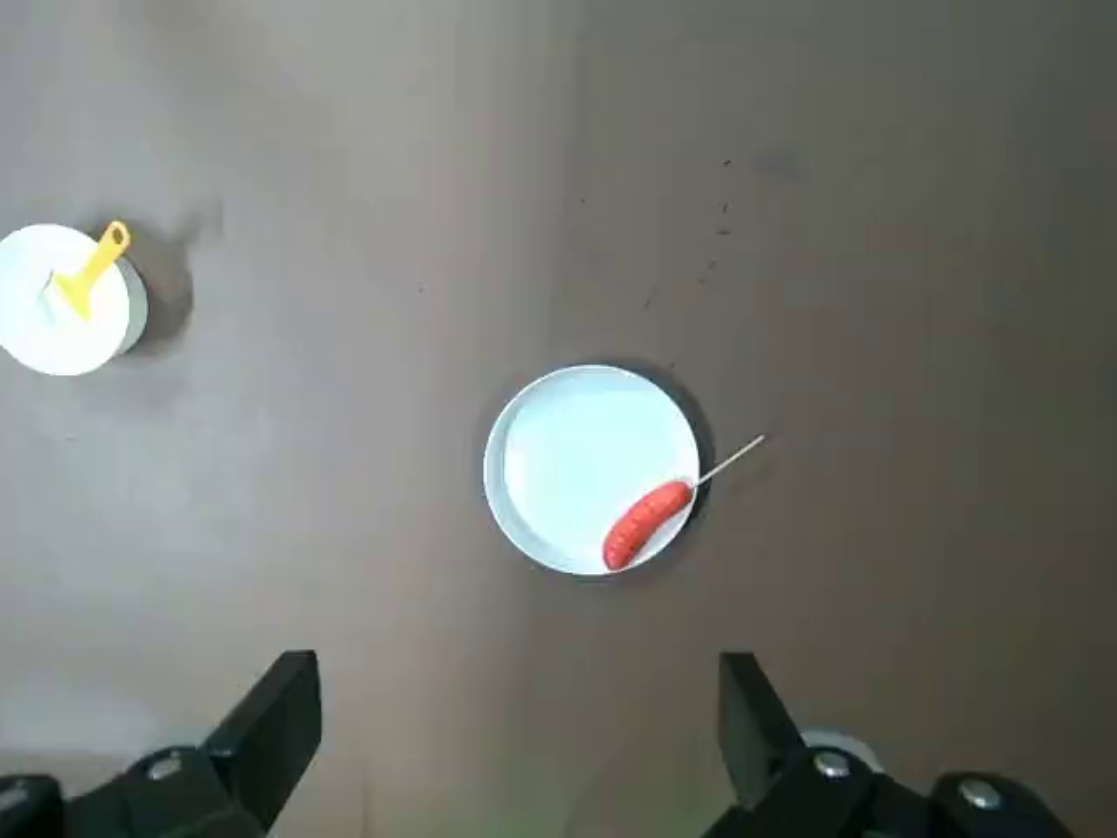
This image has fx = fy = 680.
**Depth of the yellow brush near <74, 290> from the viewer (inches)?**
21.7

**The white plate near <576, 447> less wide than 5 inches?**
nope

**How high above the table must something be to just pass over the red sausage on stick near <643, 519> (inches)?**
1.1

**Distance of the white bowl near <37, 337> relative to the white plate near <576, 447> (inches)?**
18.2

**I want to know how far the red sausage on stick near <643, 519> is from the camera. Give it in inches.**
22.5

